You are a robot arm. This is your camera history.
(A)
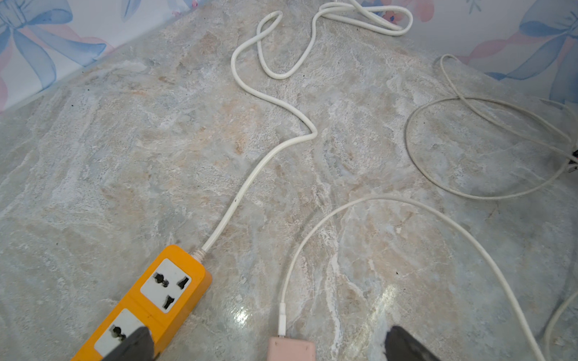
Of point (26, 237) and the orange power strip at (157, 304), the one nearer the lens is the orange power strip at (157, 304).
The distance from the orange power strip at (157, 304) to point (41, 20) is 42.4 centimeters.
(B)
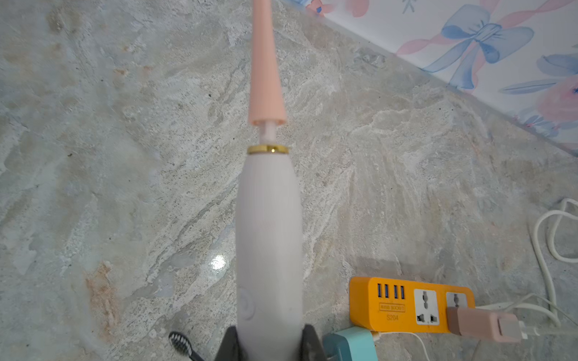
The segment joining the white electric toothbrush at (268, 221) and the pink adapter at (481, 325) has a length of 29.1 centimeters.
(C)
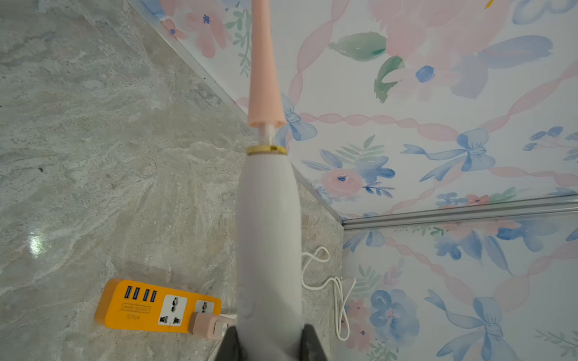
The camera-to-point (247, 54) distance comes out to 45.1 centimeters.
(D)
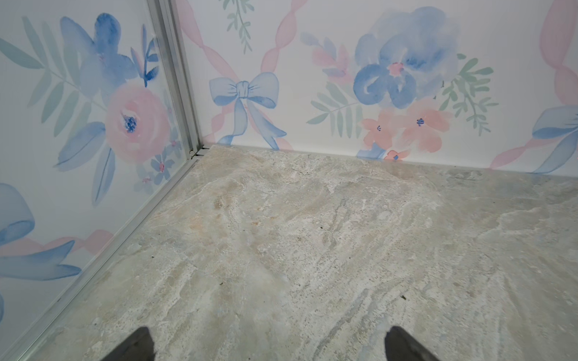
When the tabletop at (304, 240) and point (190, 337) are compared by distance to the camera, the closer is point (190, 337).
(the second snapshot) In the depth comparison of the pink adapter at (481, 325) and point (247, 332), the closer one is point (247, 332).
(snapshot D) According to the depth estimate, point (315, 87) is 45.9 centimeters from the camera.
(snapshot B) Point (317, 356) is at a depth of 7.3 centimeters.
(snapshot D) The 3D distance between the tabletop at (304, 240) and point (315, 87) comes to 27.5 centimeters.
